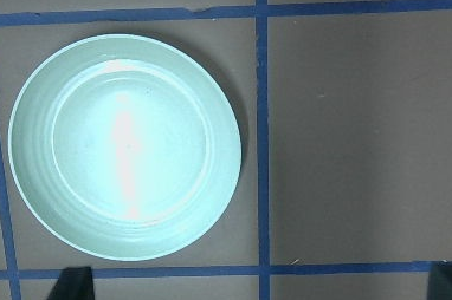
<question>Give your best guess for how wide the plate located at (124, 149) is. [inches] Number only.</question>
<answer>7.7</answer>
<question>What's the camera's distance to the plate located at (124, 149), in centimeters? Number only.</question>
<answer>48.4</answer>
